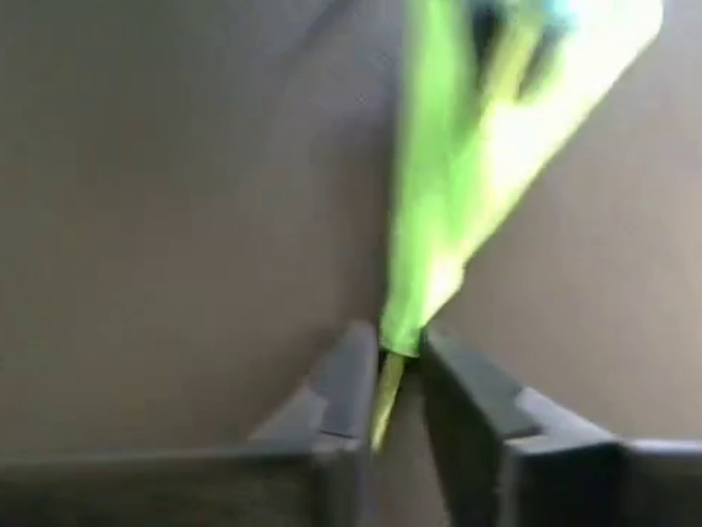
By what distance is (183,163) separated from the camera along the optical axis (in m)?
0.090

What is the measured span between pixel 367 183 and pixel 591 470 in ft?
0.210

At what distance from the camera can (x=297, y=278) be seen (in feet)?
0.287

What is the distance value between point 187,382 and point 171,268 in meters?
0.020

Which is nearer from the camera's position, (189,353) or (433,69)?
(189,353)

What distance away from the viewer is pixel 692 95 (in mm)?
105

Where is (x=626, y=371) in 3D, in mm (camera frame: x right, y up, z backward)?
(54, -21, -91)

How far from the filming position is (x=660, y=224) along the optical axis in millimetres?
98

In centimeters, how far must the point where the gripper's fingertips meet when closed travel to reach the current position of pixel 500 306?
2.6

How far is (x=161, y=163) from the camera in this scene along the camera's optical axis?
89 millimetres

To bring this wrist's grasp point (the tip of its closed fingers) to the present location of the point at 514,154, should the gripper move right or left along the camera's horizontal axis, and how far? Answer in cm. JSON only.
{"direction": "right", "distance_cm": 2.1}

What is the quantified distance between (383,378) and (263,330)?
0.024 metres

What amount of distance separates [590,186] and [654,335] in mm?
33

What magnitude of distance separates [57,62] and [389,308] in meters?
0.079

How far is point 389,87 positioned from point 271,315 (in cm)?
5.3

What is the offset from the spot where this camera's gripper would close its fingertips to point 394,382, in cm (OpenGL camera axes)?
(-0.5, -0.4, 2.0)

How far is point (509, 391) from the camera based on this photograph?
0.236ft

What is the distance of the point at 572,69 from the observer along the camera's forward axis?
0.339 ft

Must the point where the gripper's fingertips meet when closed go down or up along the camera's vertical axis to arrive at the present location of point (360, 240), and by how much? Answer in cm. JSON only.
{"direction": "up", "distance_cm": 2.3}

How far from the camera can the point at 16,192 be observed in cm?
8.5

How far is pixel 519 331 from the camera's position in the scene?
0.295 ft

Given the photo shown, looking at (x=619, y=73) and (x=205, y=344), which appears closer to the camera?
(x=205, y=344)

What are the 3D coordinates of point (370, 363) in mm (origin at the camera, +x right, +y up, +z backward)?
(3, -17, -82)

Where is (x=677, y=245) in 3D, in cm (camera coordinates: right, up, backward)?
(6.9, 0.4, -9.7)
